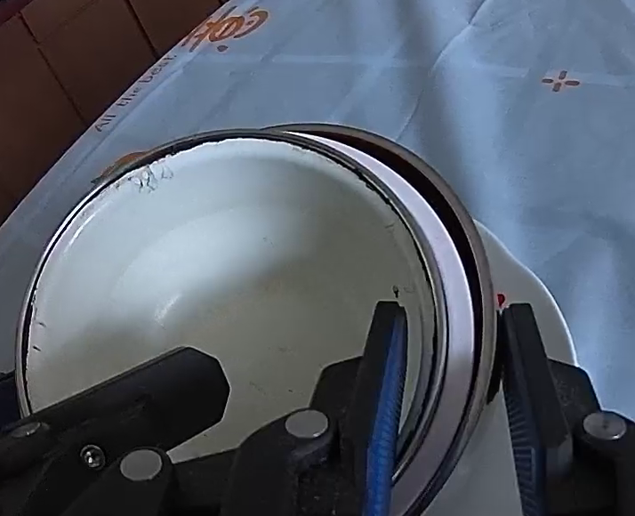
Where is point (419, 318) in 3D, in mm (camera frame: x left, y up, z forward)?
(-21, -13, 112)

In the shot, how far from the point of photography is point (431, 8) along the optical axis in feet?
1.190

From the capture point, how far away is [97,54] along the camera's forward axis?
181.0cm

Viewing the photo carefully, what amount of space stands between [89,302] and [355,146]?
3.55 inches

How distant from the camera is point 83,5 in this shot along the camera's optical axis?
1.689 meters

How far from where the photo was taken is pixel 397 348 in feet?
0.341

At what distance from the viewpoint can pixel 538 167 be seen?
234 millimetres

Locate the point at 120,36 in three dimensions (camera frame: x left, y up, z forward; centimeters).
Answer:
(78.3, 78.5, 185.9)

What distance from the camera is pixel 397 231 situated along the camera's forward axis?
0.121m

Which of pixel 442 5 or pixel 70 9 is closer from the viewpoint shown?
pixel 442 5

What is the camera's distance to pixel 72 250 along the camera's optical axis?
14.8 centimetres

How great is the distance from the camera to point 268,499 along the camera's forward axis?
0.070 metres

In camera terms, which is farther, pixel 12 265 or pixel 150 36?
pixel 150 36

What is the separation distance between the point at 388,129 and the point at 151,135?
189 millimetres

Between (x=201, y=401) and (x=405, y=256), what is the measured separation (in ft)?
0.187

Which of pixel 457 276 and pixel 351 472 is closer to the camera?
pixel 351 472

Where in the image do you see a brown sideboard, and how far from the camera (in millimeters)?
(24, 65), 1607 millimeters

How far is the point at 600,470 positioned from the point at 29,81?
6.530 feet
